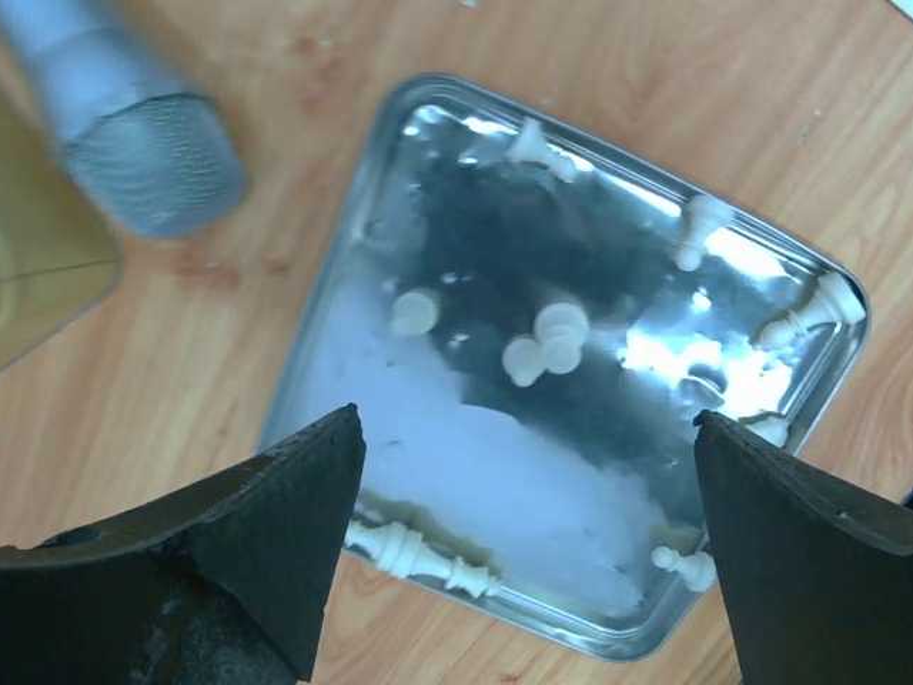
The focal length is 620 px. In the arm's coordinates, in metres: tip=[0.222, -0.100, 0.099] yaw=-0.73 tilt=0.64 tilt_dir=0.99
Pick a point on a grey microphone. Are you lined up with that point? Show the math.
Grey microphone: pixel (143, 149)
Spot straight below the gripper: (554, 339)
Error right in the picture ≈ -0.119 m
Error up in the picture ≈ 0.064 m
Picture right, in the arm's axes = (cos(yaw), sin(yaw)) = (cos(-0.73), sin(-0.73)) = (0.745, -0.667)
Picture up, in the arm's axes = (-sin(yaw), cos(yaw)) = (0.667, 0.745)
Move = error right · picture right + error up · picture up = -0.119 · (0.745, -0.667) + 0.064 · (0.667, 0.745) = (-0.046, 0.127) m
Goal = tip + move = (0.222, -0.100) + (-0.046, 0.127) = (0.176, 0.027) m
Length of the move = √((-0.046)² + 0.127²) = 0.135 m
Lined up (within 0.02 m)? 0.135 ≥ 0.02, so no
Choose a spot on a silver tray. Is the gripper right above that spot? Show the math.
Silver tray: pixel (538, 477)
Spot straight below the gripper: (554, 339)
Error right in the picture ≈ -0.006 m
Error up in the picture ≈ -0.059 m
Picture right, in the arm's axes = (cos(yaw), sin(yaw)) = (cos(-0.73), sin(-0.73)) = (0.745, -0.667)
Picture up, in the arm's axes = (-sin(yaw), cos(yaw)) = (0.667, 0.745)
Move = error right · picture right + error up · picture up = -0.006 · (0.745, -0.667) + (-0.059) · (0.667, 0.745) = (-0.044, -0.040) m
Goal = tip + move = (0.222, -0.100) + (-0.044, -0.040) = (0.178, -0.140) m
Length of the move = √((-0.044)² + (-0.040)²) = 0.059 m
Lined up (within 0.02 m)? 0.059 ≥ 0.02, so no
